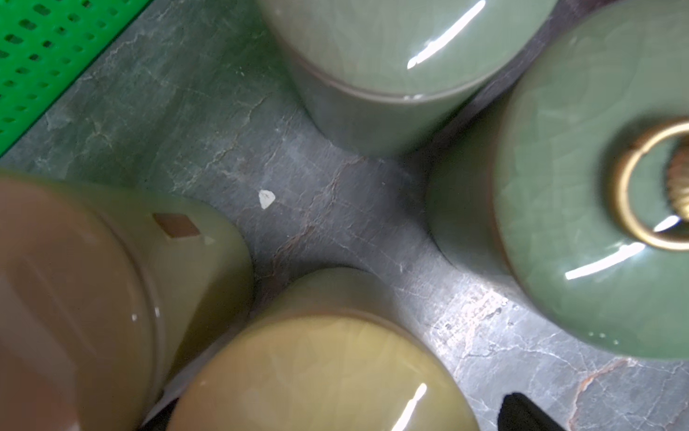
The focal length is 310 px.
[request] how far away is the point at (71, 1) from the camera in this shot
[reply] Maybe 0.126 metres.
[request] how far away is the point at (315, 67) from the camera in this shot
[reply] Maybe 0.078 metres.
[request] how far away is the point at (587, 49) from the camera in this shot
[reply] Maybe 0.069 metres.
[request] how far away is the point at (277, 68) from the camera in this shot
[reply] Maybe 0.161 metres.
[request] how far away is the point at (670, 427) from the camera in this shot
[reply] Maybe 0.150 metres.
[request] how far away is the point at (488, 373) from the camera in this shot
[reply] Maybe 0.154 metres.
